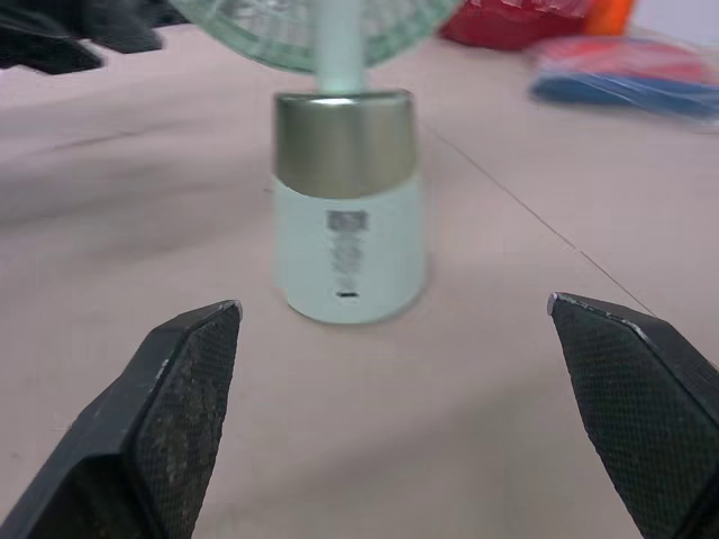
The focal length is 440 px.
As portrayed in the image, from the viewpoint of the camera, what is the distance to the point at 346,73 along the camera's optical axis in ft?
0.551

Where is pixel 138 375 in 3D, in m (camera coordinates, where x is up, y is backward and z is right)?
(-0.015, -0.063, -0.033)

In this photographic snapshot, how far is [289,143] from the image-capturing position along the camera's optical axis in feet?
0.569

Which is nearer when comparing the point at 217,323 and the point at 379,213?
the point at 217,323

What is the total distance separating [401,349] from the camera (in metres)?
0.195

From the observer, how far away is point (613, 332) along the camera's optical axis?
7.6 centimetres

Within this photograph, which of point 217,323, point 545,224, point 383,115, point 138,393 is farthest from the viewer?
point 545,224

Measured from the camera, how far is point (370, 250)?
18.6 centimetres

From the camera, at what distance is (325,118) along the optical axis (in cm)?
16.2

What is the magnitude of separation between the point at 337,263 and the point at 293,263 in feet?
0.077

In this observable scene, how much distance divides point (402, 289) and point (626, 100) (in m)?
0.317

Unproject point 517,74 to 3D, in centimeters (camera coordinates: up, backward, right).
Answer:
(20.4, -44.8, 16.0)

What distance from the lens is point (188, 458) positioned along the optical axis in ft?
0.223

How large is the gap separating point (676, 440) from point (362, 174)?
133 millimetres

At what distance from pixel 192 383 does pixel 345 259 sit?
0.396 feet

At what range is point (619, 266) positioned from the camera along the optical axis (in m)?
0.234

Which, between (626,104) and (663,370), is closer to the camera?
(663,370)

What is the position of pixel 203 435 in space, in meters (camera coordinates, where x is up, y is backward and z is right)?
(-0.028, -0.075, -0.027)

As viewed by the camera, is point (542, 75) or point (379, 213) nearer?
point (379, 213)

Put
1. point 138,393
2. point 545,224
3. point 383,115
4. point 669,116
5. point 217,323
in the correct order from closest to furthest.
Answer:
point 138,393 → point 217,323 → point 383,115 → point 545,224 → point 669,116

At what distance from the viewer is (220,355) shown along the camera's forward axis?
86 mm

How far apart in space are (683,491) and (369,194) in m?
0.136

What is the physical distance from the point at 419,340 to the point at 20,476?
0.529 ft
